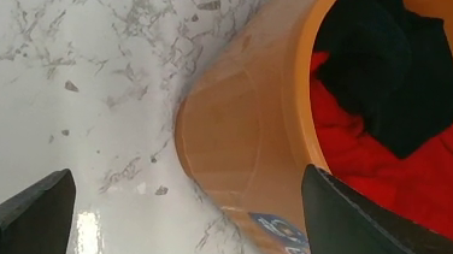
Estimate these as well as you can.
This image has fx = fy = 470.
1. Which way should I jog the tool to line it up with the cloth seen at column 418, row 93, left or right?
Right
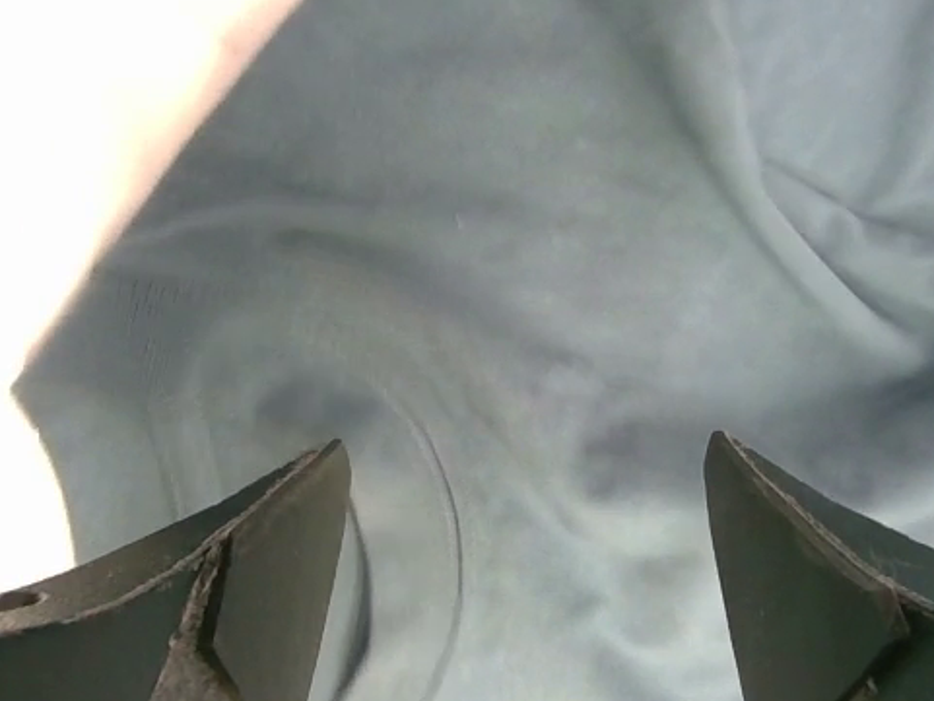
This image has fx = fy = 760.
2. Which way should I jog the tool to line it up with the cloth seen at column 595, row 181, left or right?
Right
